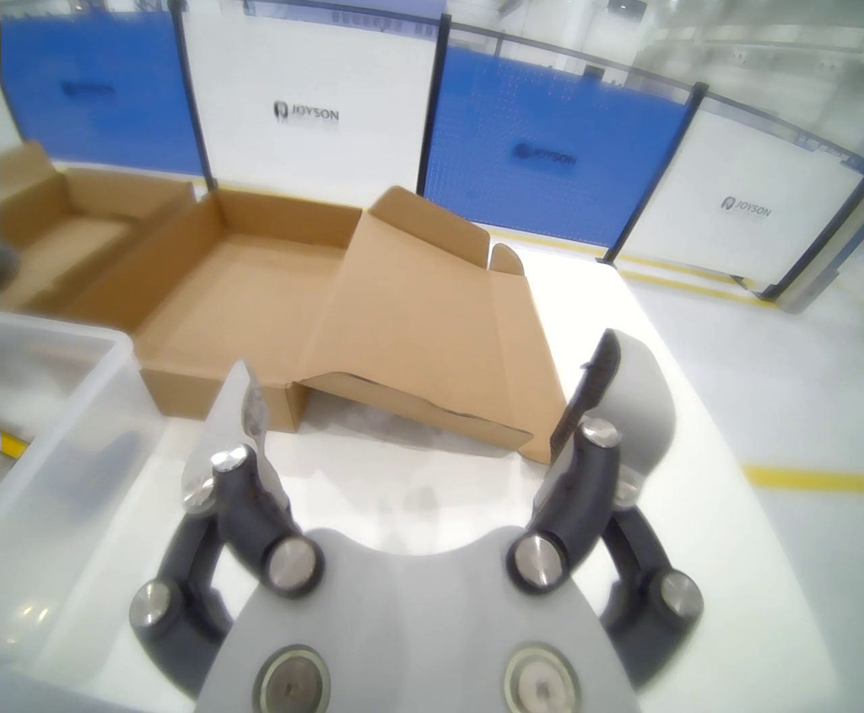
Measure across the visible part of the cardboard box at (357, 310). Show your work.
True span: about 49.0 cm
Edges: (97, 279), (543, 333)
Apparent span = sqrt((543 - 97)^2 + (333 - 279)^2) = 449 px
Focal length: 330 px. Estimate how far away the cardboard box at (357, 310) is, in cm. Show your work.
Distance from the camera = focal length * true span / apparent span = 330 * 49.0 / 449 = 36.0 cm
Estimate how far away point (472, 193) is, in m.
2.252
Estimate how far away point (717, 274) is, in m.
2.717
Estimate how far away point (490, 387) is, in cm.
33.2
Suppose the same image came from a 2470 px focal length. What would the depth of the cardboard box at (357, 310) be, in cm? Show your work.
Distance from the camera = focal length * true span / apparent span = 2470 * 49.0 / 449 = 269.6 cm
